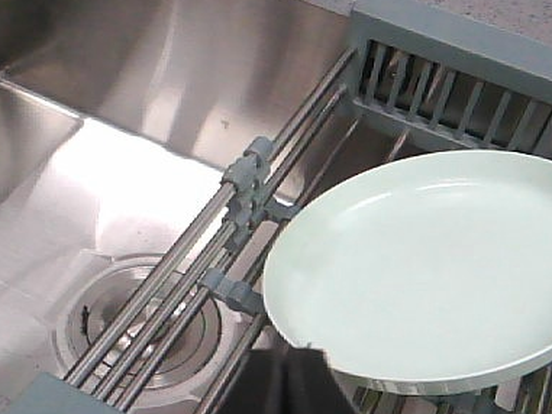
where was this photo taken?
over a stainless steel sink

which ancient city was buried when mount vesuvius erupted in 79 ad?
pompeii was buried by the eruption, along with nearby towns like herculaneum.

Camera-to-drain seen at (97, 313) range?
21.1 inches

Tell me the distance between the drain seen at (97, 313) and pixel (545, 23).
15.0 inches

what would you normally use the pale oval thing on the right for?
it looks like a plate, which is normally used for serving food.

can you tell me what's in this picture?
a pale green oval plate sits on a rack of metal rods over a stainless steel sink, with the drain visible below.

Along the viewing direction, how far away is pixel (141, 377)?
12.4 inches

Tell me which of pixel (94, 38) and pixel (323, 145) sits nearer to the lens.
Pixel (323, 145)

